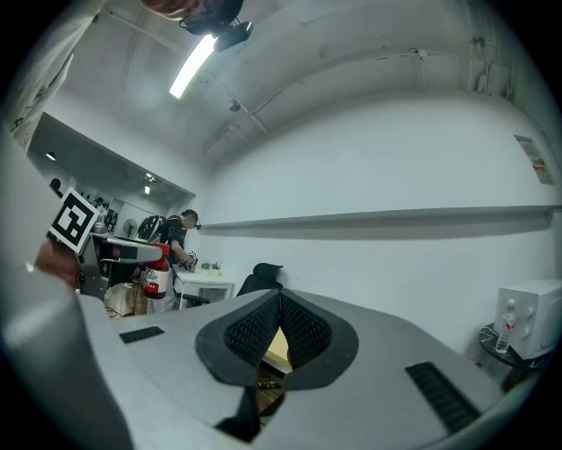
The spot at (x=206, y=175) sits 2.85 metres from the camera.
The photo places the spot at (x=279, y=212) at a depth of 1.24 metres.
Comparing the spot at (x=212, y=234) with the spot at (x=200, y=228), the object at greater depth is the spot at (x=200, y=228).
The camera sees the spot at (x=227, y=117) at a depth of 1.92 metres.
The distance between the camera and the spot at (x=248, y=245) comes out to 1.59 metres.
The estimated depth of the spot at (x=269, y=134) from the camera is 1.98 metres.
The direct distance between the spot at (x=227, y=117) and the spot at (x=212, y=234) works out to 2.15 metres.
